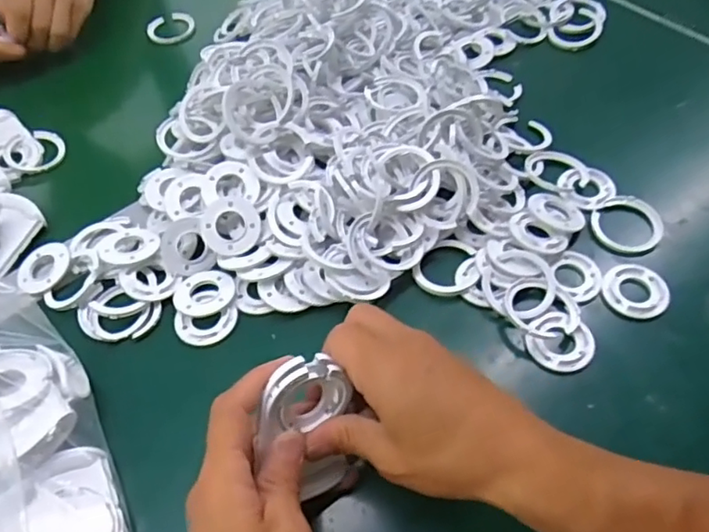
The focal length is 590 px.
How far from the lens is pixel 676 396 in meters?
0.376

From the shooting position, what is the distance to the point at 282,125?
1.526 ft

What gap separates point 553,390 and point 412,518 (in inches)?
4.91

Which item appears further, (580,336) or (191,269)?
(191,269)

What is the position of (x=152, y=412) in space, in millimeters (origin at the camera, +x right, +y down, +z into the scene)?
(-140, 102, 414)

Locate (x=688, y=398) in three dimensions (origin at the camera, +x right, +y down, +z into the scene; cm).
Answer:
(21.2, 8.4, 37.6)

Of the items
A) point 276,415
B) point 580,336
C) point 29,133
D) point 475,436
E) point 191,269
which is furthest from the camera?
point 29,133

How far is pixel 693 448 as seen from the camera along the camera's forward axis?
0.359 metres

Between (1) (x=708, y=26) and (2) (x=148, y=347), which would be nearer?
(2) (x=148, y=347)

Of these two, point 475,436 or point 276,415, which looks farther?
point 276,415

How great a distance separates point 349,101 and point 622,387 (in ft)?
1.020

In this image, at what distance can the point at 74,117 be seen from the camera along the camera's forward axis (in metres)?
0.767

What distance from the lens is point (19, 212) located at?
489 mm

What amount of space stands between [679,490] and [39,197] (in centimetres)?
77.4

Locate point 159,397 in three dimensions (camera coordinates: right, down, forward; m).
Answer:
(-0.136, 0.092, 0.415)

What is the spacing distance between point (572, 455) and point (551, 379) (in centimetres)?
11.4

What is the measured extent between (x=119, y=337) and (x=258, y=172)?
0.159 metres

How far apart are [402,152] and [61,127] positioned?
52.9cm

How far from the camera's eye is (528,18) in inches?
24.23

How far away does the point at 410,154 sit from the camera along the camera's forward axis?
0.456 metres

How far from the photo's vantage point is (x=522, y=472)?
0.267 meters

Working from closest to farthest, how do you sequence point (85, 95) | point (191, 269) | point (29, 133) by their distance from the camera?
1. point (191, 269)
2. point (29, 133)
3. point (85, 95)

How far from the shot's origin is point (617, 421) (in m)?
0.367
